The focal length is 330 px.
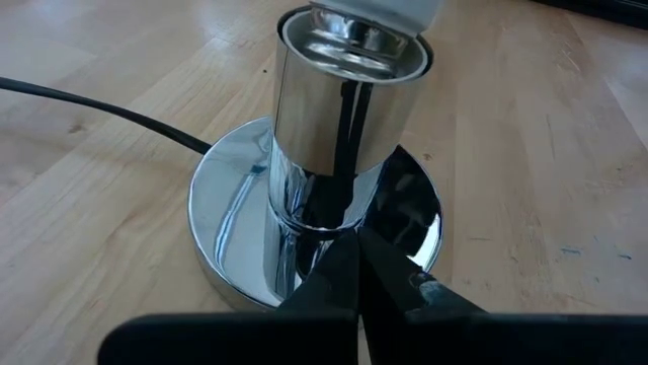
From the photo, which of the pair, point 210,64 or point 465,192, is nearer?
point 465,192

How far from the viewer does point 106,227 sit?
0.467ft

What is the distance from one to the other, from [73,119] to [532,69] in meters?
0.321

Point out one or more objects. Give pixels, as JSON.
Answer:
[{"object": "round chrome base disc", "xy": [234, 223]}, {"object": "chrome socket", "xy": [344, 102]}]

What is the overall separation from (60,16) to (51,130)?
115 millimetres

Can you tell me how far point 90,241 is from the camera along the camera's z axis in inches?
5.42

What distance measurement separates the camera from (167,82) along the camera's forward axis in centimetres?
20.5

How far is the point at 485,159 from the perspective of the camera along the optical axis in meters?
0.190

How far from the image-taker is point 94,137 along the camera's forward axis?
0.171 m

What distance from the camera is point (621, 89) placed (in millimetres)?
258

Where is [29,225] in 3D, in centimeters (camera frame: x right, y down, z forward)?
(-12.7, 1.7, 13.8)

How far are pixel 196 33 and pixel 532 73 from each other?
0.261m

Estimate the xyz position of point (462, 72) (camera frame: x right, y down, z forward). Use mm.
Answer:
(102, -85, 245)

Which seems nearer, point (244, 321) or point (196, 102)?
point (244, 321)

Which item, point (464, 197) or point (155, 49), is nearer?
point (464, 197)

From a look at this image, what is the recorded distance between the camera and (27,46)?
20.4 cm

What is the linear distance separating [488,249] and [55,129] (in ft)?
0.746

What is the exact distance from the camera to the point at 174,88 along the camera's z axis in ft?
0.663
